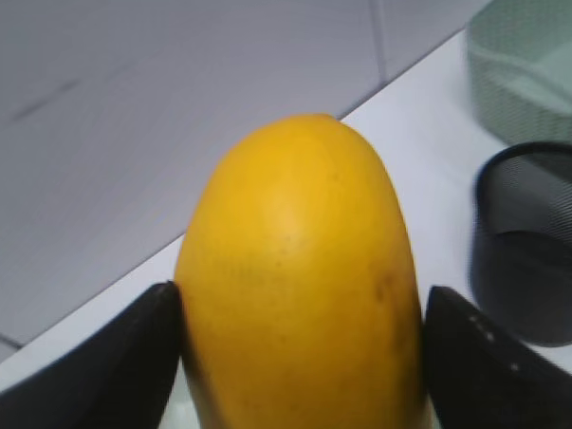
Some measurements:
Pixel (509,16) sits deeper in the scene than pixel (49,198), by 9 cm.
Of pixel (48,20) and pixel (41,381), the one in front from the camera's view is pixel (41,381).
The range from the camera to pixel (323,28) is 36 cm.
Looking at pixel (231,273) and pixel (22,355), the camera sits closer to pixel (231,273).
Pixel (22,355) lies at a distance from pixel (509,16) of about 48 cm.
